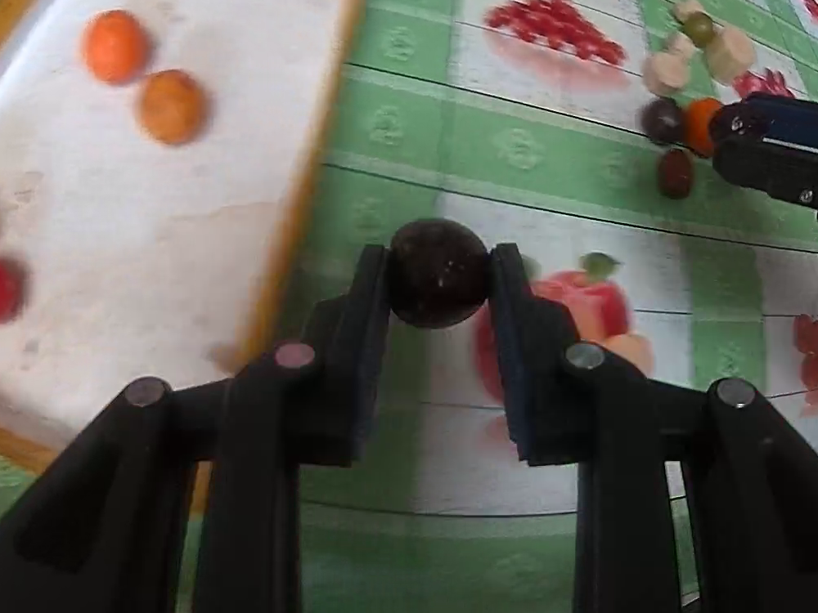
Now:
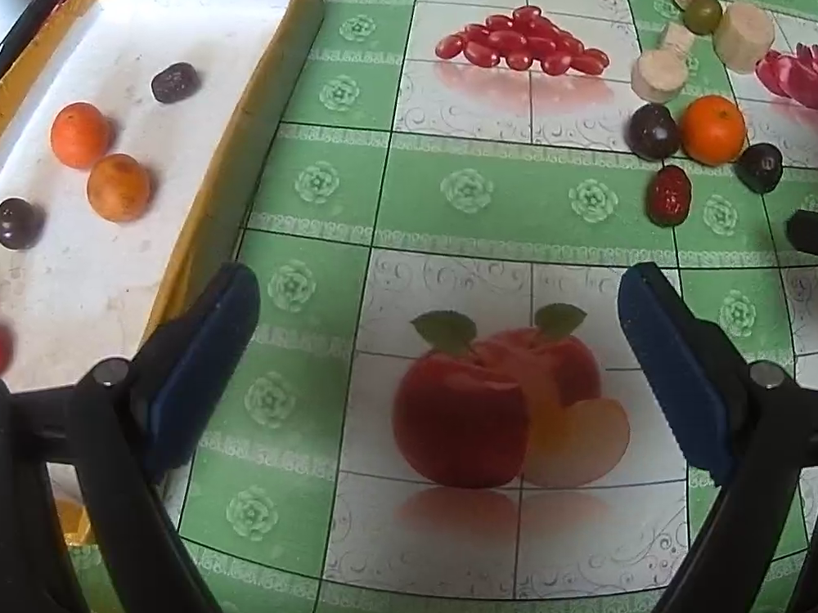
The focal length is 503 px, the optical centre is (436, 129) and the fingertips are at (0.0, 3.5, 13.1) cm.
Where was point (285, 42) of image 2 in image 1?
out of view
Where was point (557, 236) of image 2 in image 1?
[592, 196]
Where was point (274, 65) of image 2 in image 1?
[355, 5]
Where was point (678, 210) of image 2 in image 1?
[683, 187]
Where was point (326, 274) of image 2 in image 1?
[399, 212]
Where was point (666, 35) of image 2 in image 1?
[673, 42]
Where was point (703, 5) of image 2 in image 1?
[700, 21]
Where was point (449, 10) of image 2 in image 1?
out of view
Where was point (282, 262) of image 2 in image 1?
[358, 199]
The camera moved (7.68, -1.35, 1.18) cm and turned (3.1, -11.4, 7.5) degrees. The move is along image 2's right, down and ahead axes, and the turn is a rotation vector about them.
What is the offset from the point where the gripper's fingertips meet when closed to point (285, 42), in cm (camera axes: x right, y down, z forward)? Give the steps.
Match in image 1: out of view, so can't triangulate
Depth by eye: about 22.2 cm
Right of the camera: about -7.0 cm
Down from the camera: about -4.0 cm
From the fingertips = (right, down, depth) - fingertips = (-7.0, -4.0, 22.2) - (0.0, 3.5, 13.1) = (-7.0, -7.5, 9.1) cm
Between the fingers? no
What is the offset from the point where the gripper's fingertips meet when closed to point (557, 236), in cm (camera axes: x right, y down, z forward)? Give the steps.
Match in image 1: (592, 196)
Lens distortion: small
Without the rotation = (592, 196) rotated by (-3.1, 11.4, -7.5) degrees = (723, 201)
Shift in x = 723 - 557 = 166 px
Pixels from centre = 723 - 436 = 287 px
Depth = (focal length * move right - pixels from centre * move ahead) / shift = (503 * 7.68 - 287 * 1.18) / 166 = (3863.04 - 338.66) / 166 = 3524.38 / 166 = 21.2 cm
Right of the camera: about 5.3 cm
Down from the camera: about 4.7 cm
From the fingertips = (right, down, depth) - fingertips = (5.3, 4.7, 21.2) - (0.0, 3.5, 13.1) = (5.3, 1.2, 8.1) cm
Between the fingers? no
